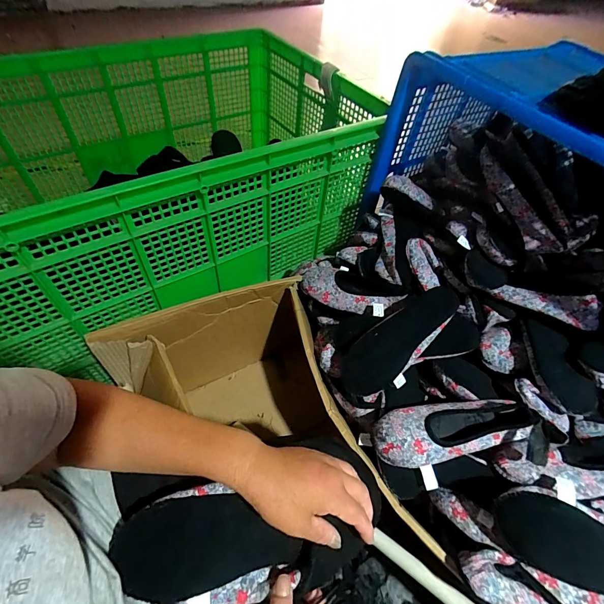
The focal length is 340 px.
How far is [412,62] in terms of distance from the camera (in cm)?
66.6

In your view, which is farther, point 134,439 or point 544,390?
point 544,390

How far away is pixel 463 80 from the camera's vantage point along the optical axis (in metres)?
0.770

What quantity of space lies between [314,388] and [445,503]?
1.423 ft

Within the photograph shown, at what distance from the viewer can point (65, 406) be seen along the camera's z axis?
0.309 m

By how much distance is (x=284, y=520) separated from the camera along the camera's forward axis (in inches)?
12.42

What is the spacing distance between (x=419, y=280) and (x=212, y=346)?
0.493m

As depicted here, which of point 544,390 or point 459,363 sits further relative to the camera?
point 459,363

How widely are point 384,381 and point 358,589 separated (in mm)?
382

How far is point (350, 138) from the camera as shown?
756mm

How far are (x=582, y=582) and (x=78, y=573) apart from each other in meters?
0.575

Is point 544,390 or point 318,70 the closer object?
point 544,390

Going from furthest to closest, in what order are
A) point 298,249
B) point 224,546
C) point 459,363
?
point 298,249, point 459,363, point 224,546

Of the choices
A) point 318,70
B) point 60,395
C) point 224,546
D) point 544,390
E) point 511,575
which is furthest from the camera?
point 318,70

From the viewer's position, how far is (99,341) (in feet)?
2.105

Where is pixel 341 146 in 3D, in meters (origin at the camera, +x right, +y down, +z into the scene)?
(0.089, -0.347, 0.758)

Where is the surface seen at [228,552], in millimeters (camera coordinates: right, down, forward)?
(-74, 253, 343)

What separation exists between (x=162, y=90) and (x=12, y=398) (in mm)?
941

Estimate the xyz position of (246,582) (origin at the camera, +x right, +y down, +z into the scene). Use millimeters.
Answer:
(-56, 287, 347)

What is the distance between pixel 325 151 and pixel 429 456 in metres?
0.615

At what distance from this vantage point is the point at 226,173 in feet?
2.021

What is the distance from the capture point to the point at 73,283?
0.600 meters

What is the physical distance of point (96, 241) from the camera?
56.9cm
